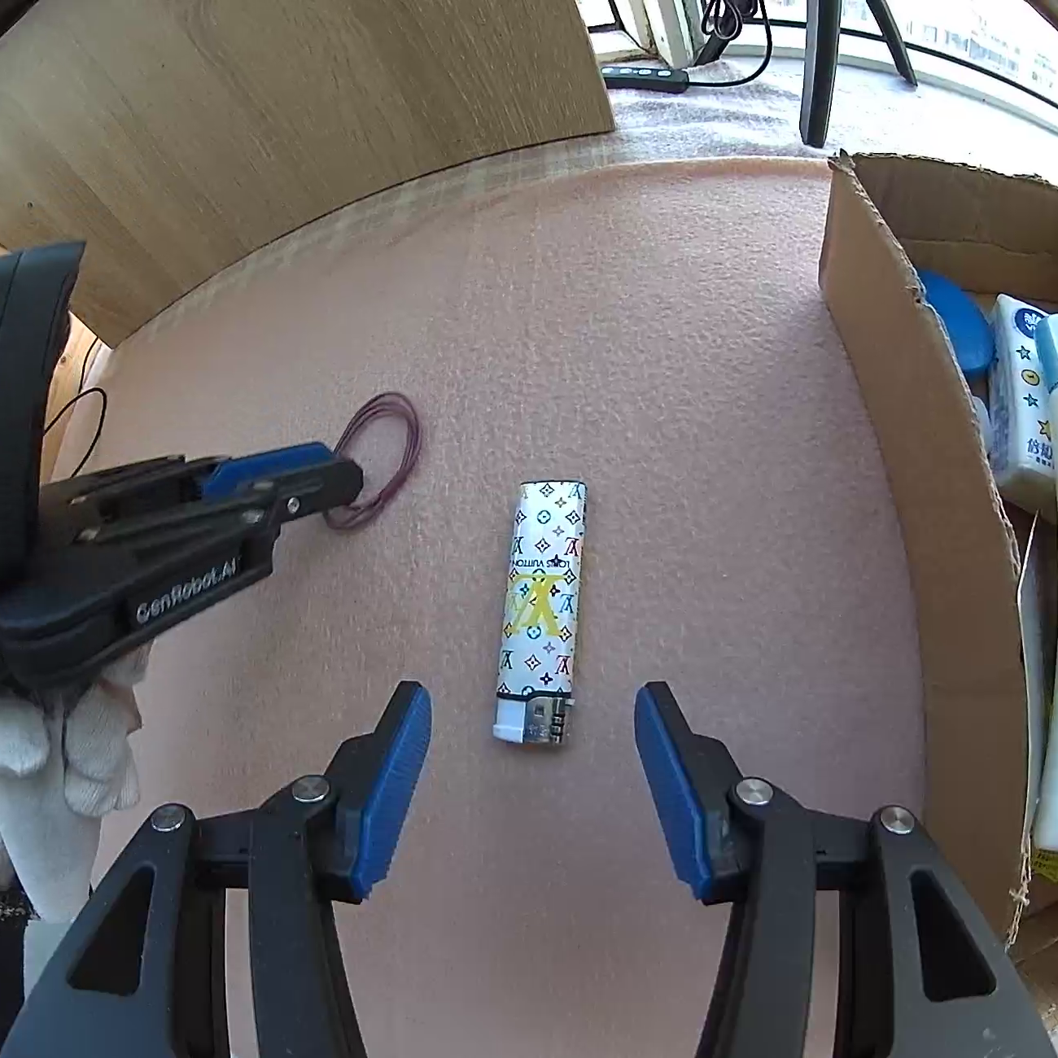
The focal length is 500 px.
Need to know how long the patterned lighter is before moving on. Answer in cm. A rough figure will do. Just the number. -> 8
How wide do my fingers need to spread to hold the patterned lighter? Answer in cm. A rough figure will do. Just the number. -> 2
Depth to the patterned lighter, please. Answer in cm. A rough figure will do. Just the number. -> 15
